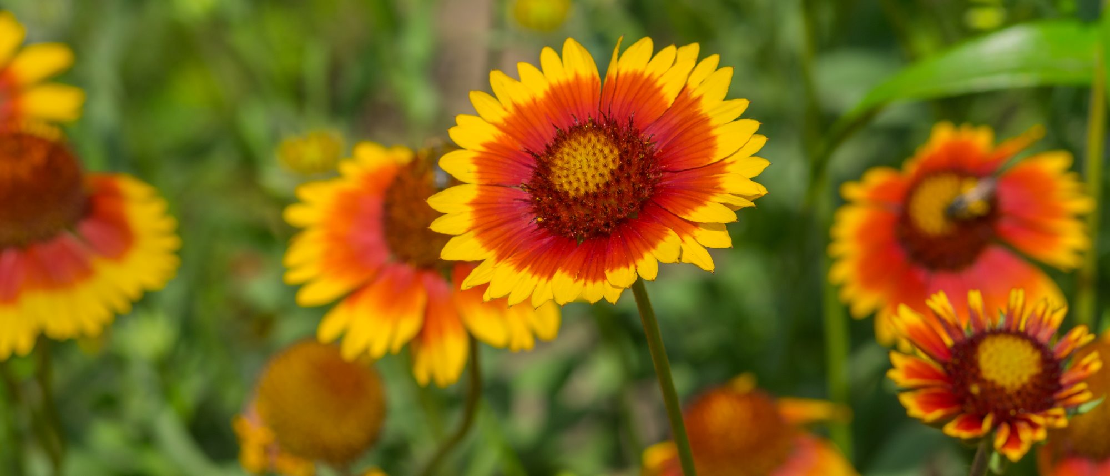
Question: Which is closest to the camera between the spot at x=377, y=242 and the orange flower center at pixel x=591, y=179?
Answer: The orange flower center at pixel x=591, y=179.

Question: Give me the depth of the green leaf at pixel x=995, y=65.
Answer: 31.8 centimeters.

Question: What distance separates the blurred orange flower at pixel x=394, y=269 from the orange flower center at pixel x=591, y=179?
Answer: 8.5 centimeters.

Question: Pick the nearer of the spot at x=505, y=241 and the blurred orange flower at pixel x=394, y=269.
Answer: The spot at x=505, y=241.

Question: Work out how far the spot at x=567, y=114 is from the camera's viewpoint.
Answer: 28.6 centimeters.

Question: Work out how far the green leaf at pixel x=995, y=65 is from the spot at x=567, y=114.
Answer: 10.5 centimeters.

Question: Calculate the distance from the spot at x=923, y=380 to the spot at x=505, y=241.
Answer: 8.5 centimeters.

